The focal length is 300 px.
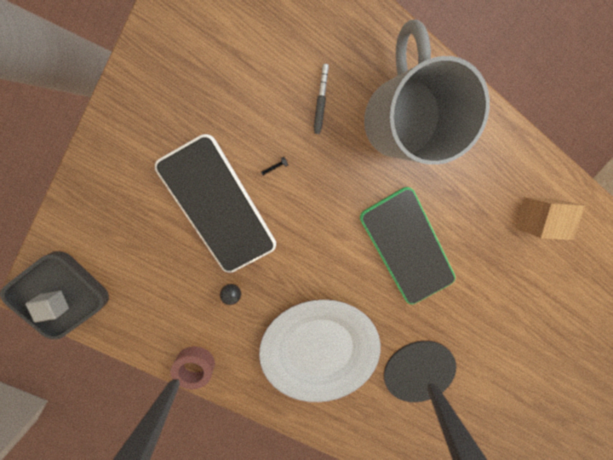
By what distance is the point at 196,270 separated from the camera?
14.32 inches

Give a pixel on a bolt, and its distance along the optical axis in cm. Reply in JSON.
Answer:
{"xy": [275, 166], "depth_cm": 32.7}

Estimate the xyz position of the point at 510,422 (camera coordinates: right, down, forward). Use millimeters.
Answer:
(315, 298, 470)

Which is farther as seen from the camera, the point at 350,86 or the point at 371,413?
the point at 371,413

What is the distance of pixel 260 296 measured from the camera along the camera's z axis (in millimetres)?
379

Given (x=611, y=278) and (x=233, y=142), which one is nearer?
(x=233, y=142)

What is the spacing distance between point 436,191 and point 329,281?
0.544 ft

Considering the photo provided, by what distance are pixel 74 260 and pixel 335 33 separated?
1.235 ft

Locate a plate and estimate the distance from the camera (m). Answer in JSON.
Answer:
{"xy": [319, 351], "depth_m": 0.404}

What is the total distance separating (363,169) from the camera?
0.341 m

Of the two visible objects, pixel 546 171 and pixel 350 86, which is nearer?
pixel 350 86

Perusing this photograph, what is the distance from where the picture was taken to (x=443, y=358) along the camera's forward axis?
0.420 meters

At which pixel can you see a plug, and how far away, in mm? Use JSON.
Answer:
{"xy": [321, 101], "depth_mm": 309}

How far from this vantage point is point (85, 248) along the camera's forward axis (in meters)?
0.347

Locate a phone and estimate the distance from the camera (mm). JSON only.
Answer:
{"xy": [215, 203], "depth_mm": 333}

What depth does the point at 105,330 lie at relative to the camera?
1.245ft

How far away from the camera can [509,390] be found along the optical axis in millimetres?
450

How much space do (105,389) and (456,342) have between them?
1.725 m

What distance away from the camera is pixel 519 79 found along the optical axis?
3.914ft

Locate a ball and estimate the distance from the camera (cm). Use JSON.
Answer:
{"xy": [230, 294], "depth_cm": 34.9}

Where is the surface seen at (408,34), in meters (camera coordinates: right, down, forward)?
(0.088, -0.168, 0.262)

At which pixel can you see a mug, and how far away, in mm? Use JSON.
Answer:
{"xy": [427, 105], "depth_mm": 321}

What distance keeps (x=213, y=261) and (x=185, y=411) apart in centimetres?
158.0
